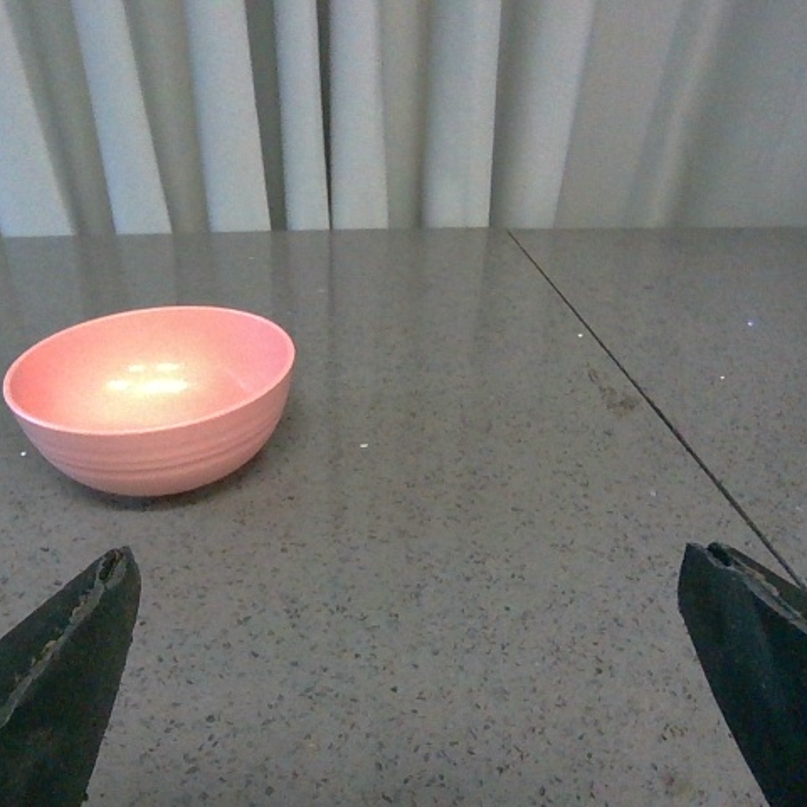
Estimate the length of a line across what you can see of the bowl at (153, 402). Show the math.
Actual span ≈ 11.6 cm
Opposite edges: (17, 419), (287, 385)
Span in the image = √((287 − 17)² + (419 − 385)²) = 272 px
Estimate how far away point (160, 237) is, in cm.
69.7
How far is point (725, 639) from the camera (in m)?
0.089
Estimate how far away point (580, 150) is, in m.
0.705
